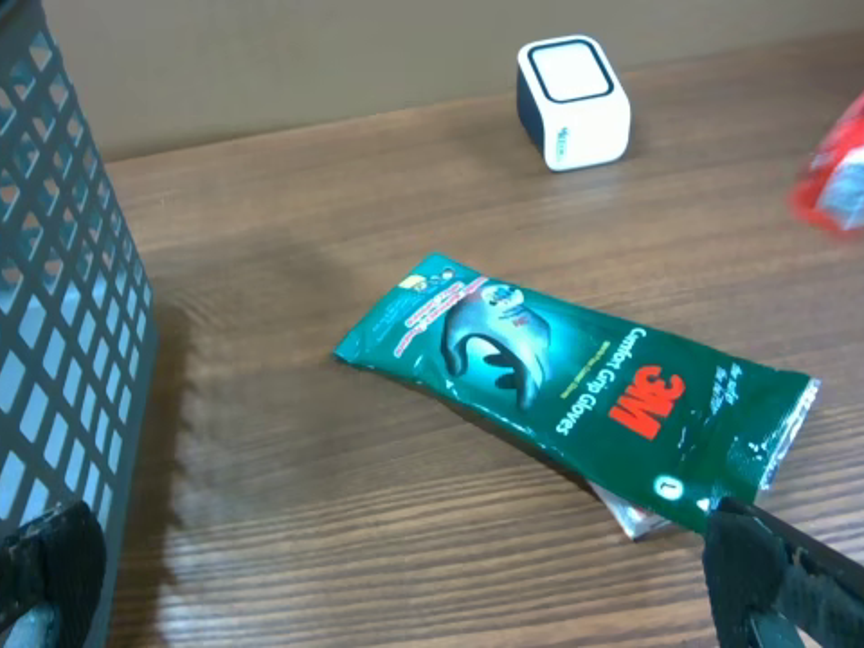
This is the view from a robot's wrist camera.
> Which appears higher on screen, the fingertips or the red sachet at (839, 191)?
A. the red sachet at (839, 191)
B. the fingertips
A.
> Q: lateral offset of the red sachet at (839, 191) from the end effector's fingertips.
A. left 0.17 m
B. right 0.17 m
B.
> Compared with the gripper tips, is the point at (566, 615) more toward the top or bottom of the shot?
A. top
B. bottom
B.
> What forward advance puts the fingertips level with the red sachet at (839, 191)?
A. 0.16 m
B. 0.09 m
A.
